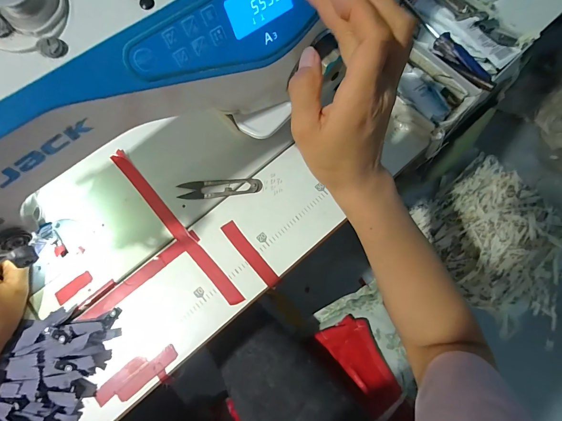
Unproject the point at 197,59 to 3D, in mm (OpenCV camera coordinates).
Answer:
(-59, -107, 206)

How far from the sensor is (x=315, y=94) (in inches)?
8.32

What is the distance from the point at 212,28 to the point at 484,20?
0.374m

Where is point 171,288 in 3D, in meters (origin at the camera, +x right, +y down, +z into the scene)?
(-0.197, 0.140, 0.525)

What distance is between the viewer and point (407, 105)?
14.27 inches

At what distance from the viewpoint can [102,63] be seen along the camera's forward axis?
18.0 centimetres

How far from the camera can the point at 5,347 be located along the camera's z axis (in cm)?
32.6

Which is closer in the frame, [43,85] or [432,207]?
[43,85]

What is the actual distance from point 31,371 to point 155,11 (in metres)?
0.387

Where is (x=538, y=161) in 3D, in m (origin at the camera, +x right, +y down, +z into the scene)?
(1.063, -0.204, 1.208)

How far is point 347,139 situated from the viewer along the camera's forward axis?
20.9cm

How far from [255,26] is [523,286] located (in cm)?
73.5

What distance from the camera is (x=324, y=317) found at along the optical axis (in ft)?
2.029

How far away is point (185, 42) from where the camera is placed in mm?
196

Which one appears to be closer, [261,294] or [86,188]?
[261,294]

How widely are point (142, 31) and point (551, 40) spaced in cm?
170.3

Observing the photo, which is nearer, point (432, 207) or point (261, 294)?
point (261, 294)

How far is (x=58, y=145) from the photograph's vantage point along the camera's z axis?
208 mm

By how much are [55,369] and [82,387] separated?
36 mm

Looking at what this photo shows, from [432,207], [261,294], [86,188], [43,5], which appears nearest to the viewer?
[43,5]

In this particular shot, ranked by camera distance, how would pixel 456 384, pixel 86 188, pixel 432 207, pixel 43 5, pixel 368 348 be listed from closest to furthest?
pixel 43 5 < pixel 456 384 < pixel 86 188 < pixel 368 348 < pixel 432 207

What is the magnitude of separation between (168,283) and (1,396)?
243 millimetres

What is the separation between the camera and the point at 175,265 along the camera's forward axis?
0.529m
